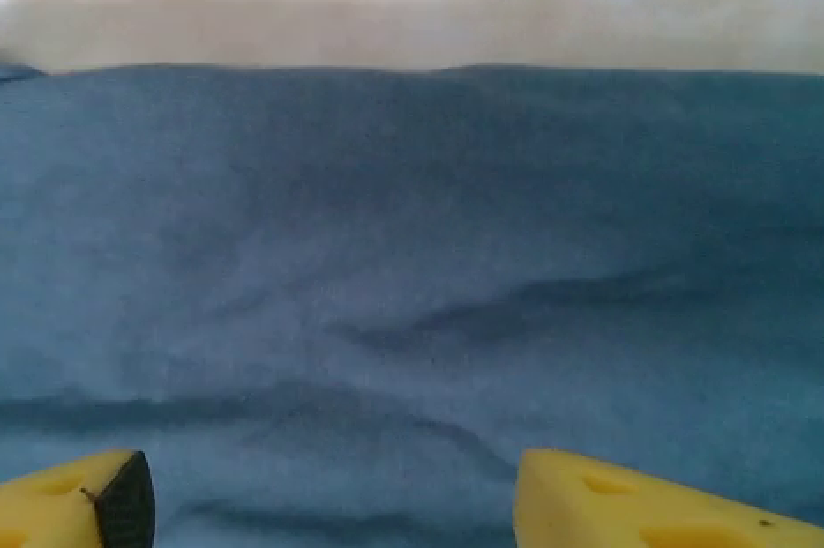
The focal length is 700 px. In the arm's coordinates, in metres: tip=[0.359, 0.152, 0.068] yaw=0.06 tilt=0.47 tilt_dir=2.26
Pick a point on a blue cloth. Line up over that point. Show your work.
Blue cloth: at (330, 291)
Spot straight below the gripper: (407, 370)
Gap right in the image ≈ -0.016 m
Gap up in the image ≈ 0.017 m
Image right, in the arm's axes = (cos(yaw), sin(yaw)) = (cos(0.06), sin(0.06)) = (0.998, 0.060)
Image up, in the arm's axes = (-sin(yaw), cos(yaw)) = (-0.060, 0.998)
Move = gap right · image right + gap up · image up = -0.016 · (0.998, 0.060) + 0.017 · (-0.060, 0.998) = (-0.017, 0.016) m
Target = tip + move = (0.359, 0.152) + (-0.017, 0.016) = (0.342, 0.168) m
Length of the move = √((-0.017)² + 0.016²) = 0.023 m
Lined up already (within 0.02 m)? 0.023 ≥ 0.02, so no
